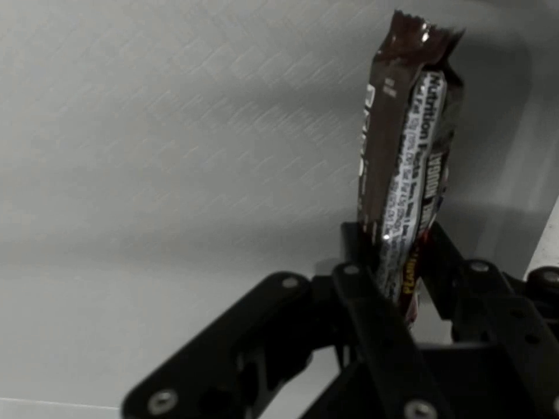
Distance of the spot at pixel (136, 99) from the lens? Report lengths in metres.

0.191 metres

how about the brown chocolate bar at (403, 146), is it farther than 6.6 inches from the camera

no

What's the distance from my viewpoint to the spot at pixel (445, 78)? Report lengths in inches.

4.5 inches

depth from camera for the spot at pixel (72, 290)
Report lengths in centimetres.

24.7 centimetres

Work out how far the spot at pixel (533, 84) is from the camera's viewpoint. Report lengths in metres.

0.170 metres

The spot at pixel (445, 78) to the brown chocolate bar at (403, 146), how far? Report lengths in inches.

0.9 inches

